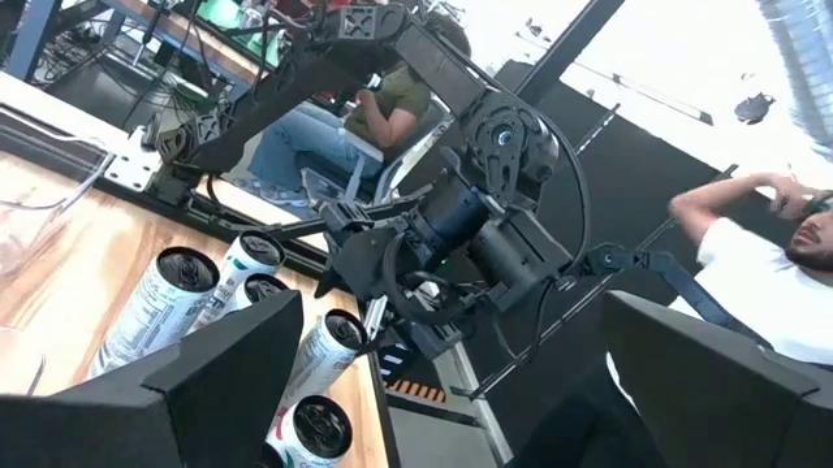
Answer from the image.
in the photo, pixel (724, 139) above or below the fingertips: above
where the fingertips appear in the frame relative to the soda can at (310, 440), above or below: above
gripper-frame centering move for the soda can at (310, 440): left: 9.4 cm; down: 20.0 cm
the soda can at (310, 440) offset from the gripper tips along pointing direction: 15.2 cm
